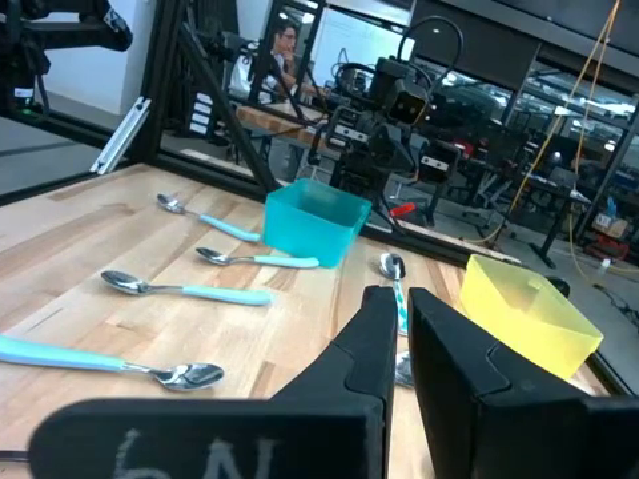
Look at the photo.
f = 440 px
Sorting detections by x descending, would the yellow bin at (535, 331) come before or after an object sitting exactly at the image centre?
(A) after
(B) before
B
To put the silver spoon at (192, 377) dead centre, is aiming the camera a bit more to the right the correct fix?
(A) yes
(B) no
B
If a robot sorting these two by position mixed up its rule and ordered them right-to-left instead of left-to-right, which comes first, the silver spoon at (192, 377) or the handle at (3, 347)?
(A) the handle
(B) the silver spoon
B
